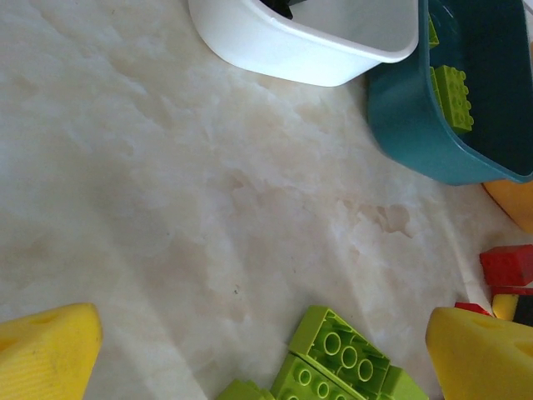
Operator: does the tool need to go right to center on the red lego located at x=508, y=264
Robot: yes
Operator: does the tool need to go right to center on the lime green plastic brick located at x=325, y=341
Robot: yes
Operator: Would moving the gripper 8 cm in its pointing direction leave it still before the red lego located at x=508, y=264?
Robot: yes
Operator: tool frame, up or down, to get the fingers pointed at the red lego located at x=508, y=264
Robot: down
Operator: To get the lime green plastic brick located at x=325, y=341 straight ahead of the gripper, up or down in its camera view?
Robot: down
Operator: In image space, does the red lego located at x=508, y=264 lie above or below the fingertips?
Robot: above
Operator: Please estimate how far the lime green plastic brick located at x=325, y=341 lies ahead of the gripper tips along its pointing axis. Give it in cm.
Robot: 7.0 cm
